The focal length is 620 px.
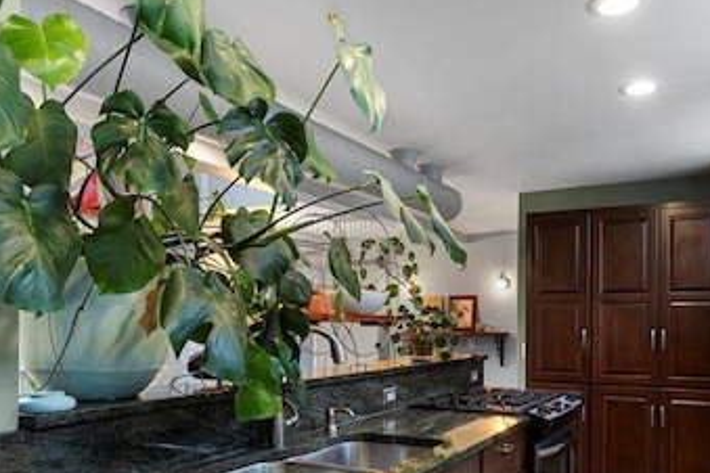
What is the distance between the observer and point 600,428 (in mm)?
4332

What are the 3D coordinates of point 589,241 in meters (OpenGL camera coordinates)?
(1.80, -0.05, -4.58)

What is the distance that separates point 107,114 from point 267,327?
0.61 metres

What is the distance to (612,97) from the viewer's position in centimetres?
308

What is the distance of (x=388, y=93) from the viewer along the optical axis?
312 cm

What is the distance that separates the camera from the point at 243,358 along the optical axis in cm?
128

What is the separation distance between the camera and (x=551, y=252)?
4755 millimetres

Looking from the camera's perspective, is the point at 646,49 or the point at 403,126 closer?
the point at 646,49

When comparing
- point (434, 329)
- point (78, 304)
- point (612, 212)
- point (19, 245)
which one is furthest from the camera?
point (612, 212)

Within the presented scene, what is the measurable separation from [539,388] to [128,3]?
3.78 m

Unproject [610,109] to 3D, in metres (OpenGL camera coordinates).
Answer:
(1.37, 0.67, -3.26)

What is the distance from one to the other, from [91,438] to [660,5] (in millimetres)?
2305

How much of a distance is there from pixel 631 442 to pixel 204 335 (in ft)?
13.0

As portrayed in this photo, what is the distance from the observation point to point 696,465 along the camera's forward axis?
3.96 meters

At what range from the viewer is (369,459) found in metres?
2.28

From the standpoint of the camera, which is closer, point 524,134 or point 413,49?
point 413,49

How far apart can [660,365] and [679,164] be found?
146 centimetres

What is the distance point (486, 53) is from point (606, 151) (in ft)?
5.83

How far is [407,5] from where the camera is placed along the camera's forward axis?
2307 mm

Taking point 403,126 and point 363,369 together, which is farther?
point 403,126

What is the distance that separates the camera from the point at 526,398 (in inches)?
130

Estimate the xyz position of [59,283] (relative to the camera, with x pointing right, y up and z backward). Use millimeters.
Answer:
(-511, -89, -1137)

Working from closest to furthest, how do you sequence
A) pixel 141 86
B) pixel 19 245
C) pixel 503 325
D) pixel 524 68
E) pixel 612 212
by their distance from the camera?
pixel 19 245
pixel 141 86
pixel 524 68
pixel 612 212
pixel 503 325
